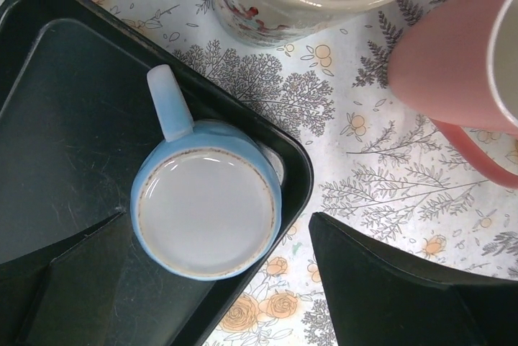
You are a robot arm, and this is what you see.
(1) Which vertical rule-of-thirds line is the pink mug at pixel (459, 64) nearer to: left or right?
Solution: right
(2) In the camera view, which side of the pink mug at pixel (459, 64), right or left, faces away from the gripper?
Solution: right
